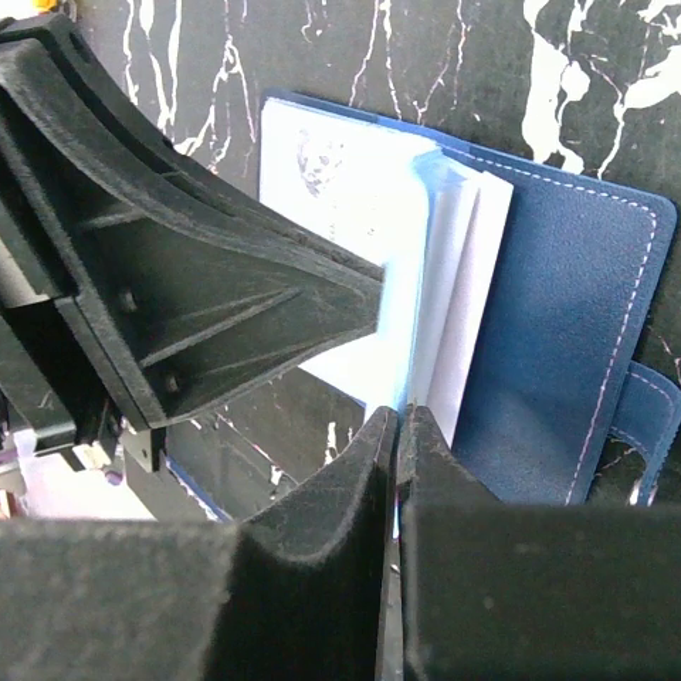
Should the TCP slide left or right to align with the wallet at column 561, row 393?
right
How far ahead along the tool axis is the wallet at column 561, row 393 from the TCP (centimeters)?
roughly 1.7 centimeters
